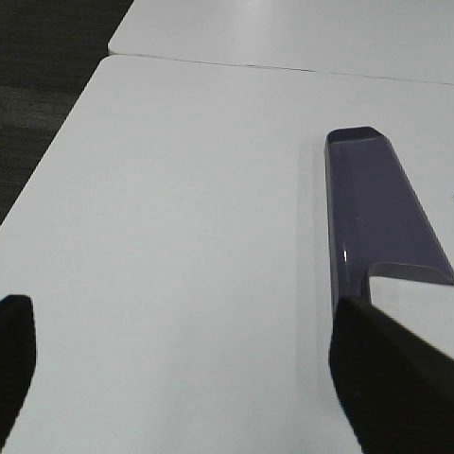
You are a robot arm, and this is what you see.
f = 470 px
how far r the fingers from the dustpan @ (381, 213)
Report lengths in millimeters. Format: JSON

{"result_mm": 406}

